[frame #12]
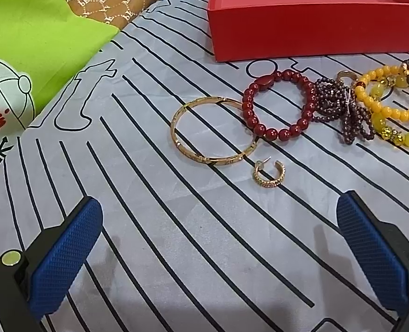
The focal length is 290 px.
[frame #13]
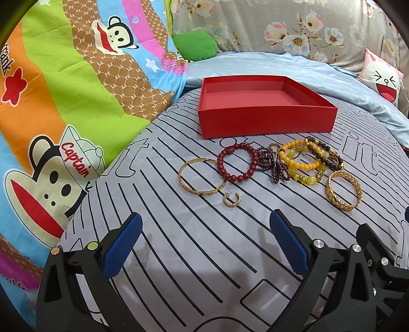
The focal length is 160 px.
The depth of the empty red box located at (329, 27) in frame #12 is 8 inches.
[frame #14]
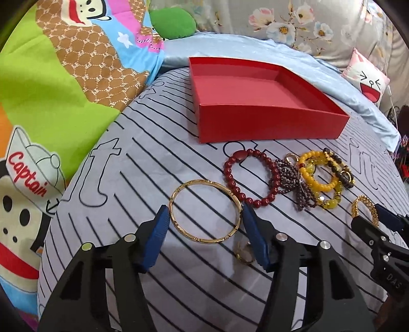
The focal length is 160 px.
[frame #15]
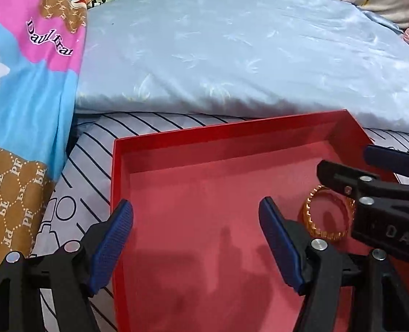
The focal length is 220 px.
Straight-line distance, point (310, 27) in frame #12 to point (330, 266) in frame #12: 7 inches.
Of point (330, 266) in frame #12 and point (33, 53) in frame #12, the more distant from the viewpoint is point (33, 53) in frame #12.
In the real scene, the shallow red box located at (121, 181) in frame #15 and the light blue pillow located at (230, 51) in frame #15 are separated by 9 inches, point to point.
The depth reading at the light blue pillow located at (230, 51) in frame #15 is 11 inches.
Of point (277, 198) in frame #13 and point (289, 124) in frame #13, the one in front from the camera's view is point (277, 198) in frame #13.
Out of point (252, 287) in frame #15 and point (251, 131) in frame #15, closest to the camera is point (252, 287) in frame #15.
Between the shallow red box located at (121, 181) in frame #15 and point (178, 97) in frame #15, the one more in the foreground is the shallow red box located at (121, 181) in frame #15.
